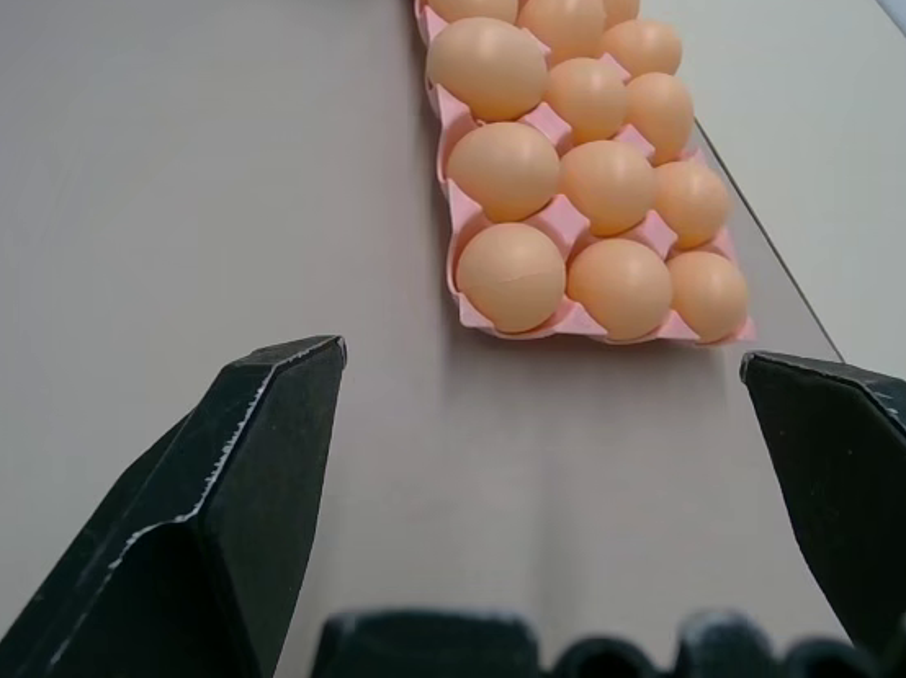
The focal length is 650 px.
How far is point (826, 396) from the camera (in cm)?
7.9
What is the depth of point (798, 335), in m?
0.321
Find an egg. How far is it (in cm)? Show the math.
Location: (618, 280)
Edge pixels: (587, 249), (659, 324)
Apparent size = sqrt((659 - 587)**2 + (324 - 249)**2) = 104 px
Real size ~ 3.9 cm
Depth = focal length * real size / apparent size = 650 * 3.9 / 104 = 24.4 cm
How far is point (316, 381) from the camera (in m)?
0.090
